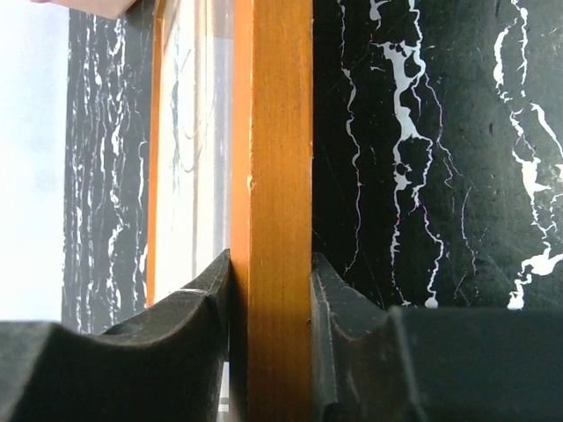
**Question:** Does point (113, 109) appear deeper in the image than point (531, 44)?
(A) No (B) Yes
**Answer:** B

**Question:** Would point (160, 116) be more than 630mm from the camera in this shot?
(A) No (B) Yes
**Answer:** A

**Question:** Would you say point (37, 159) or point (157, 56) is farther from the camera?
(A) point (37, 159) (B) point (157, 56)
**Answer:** A

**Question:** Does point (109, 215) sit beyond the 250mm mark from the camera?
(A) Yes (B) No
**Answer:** A

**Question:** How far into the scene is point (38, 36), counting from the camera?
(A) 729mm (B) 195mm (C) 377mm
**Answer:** A

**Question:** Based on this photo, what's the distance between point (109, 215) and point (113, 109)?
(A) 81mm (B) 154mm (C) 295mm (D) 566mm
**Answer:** B

